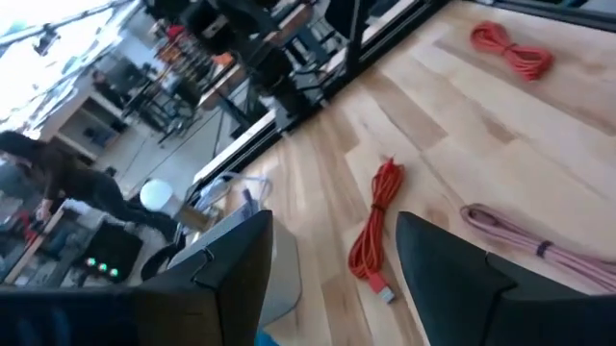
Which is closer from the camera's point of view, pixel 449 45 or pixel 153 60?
pixel 449 45

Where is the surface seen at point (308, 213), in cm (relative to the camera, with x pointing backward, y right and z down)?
(-47.0, -0.3, 5.7)

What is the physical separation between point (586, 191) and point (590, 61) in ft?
0.527

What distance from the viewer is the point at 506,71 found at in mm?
384

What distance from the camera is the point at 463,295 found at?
2.63 inches

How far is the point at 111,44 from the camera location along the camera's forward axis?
4675mm

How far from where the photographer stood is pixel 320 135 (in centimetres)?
59.8

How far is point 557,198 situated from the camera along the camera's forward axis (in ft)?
0.847

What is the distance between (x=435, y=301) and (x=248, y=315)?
0.156 ft

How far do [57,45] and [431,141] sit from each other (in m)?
5.805

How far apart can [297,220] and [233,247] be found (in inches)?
15.96

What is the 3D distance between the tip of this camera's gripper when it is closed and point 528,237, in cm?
22.0

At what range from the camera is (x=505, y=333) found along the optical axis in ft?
0.180

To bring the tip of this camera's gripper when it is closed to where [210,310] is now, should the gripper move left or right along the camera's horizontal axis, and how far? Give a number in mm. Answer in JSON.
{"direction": "left", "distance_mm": 28}

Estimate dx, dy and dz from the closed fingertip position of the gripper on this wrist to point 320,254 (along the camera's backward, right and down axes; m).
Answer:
(-0.291, 0.002, 0.082)

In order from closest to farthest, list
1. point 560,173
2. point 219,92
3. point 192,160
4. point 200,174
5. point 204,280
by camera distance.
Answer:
point 204,280 < point 560,173 < point 200,174 < point 219,92 < point 192,160

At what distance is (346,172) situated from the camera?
1.542 feet

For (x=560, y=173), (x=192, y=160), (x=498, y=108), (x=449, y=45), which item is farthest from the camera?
(x=192, y=160)

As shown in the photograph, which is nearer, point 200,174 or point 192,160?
point 200,174

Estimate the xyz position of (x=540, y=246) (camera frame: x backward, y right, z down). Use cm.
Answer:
(-23.7, 17.7, 5.4)

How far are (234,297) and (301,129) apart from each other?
610 mm

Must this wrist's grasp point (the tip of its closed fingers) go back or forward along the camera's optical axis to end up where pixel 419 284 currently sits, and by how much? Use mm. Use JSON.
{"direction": "back", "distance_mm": 23}

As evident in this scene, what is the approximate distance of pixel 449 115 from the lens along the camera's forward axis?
40.1 centimetres

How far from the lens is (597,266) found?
0.213m

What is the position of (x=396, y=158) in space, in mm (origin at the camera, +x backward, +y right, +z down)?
(-419, 115, -24)

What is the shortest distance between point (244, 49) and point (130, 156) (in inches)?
214.29

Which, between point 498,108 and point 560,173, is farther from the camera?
point 498,108
